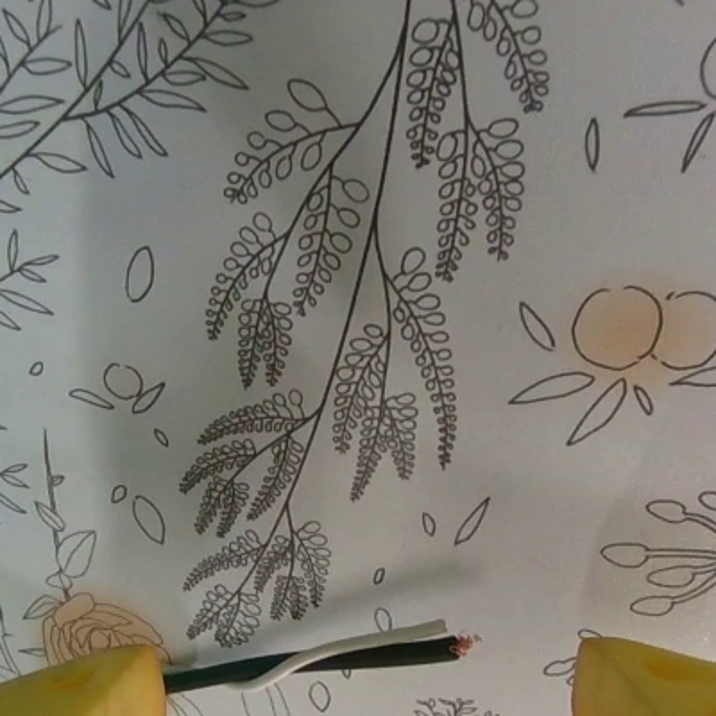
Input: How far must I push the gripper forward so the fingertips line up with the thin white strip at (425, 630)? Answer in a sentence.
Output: The approach depth from the fingertips to the thin white strip at (425, 630) is about 1.4 centimetres.
